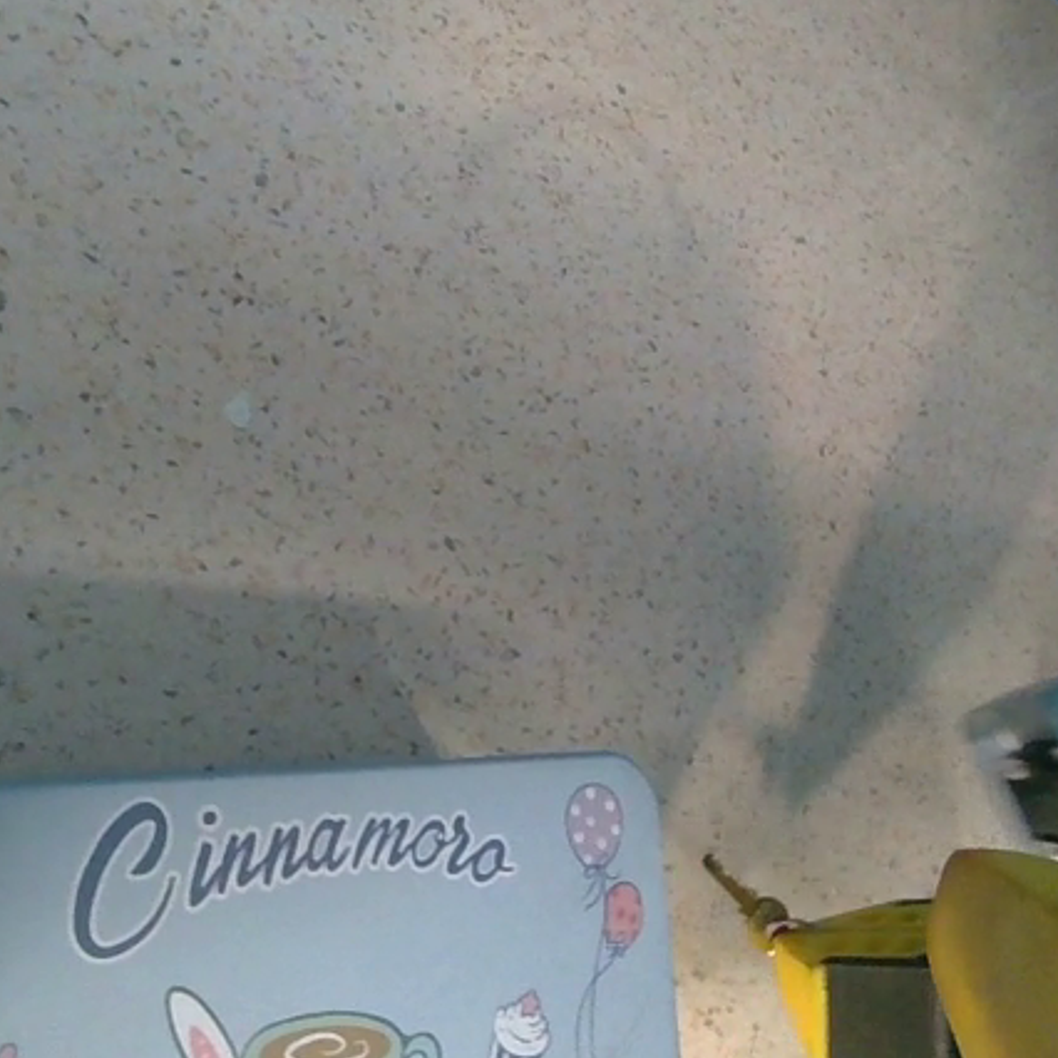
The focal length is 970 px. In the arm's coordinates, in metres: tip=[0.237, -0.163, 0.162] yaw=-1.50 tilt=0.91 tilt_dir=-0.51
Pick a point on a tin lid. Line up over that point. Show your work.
Tin lid: at (262, 942)
Where the gripper would land: (177, 856)
Gap right in the picture ≈ 0.015 m
Gap up in the picture ≈ -0.014 m
Picture right, in the arm's axes = (cos(yaw), sin(yaw)) = (cos(-1.50), sin(-1.50)) = (0.071, -0.997)
Picture up, in the arm's axes = (-sin(yaw), cos(yaw)) = (0.997, 0.071)
Move = gap right * picture right + gap up * picture up = 0.015 * (0.071, -0.997) + (-0.014) * (0.997, 0.071) = (-0.013, -0.016) m
Target = tip + move = (0.237, -0.163) + (-0.013, -0.016) = (0.224, -0.179) m
Length of the move = sqrt((-0.013)^2 + (-0.016)^2) = 0.021 m
Lined up already (within 0.02 m)? 0.021 >= 0.02, so no
